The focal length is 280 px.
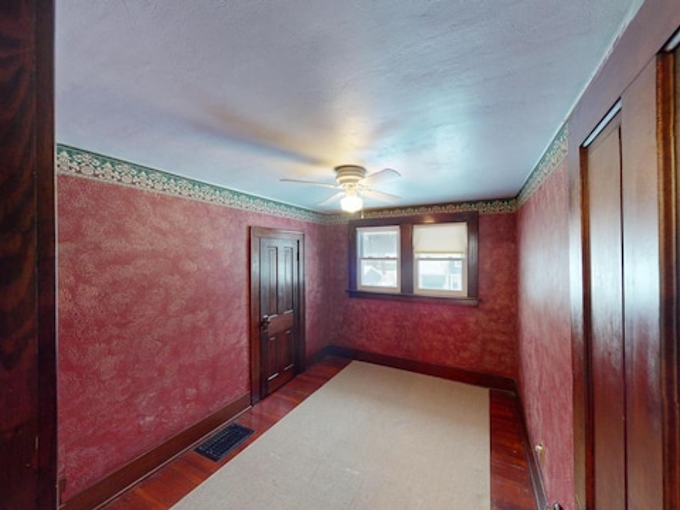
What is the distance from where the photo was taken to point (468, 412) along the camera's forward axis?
8.79ft

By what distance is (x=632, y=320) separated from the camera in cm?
45

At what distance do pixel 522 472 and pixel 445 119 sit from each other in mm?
2565

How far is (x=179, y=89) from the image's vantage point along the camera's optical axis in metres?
1.26

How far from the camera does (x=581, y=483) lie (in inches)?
26.2

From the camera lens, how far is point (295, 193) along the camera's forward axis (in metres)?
3.07

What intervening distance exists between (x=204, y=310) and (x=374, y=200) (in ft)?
6.99

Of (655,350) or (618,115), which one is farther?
(618,115)

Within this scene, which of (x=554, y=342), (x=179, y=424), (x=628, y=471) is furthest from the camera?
(x=179, y=424)

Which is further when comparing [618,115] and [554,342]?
[554,342]

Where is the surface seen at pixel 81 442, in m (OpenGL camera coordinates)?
(-1.64, -1.23, -2.10)

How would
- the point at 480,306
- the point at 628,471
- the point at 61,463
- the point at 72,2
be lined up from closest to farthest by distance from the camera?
the point at 628,471 → the point at 72,2 → the point at 61,463 → the point at 480,306

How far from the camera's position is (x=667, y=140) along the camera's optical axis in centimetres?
37

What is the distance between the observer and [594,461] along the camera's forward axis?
23.9 inches

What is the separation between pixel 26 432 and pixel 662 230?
3.18 ft

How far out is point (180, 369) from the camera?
8.63 feet

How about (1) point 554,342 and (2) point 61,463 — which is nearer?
(1) point 554,342

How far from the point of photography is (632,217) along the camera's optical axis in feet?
1.47

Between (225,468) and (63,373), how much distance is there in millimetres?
1277

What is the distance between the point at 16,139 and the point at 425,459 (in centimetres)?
274

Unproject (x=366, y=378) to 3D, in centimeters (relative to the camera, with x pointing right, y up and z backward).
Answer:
(40, -159, -355)

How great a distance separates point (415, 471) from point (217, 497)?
1.41 meters

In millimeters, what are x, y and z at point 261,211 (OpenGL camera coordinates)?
(-836, 500, -3373)
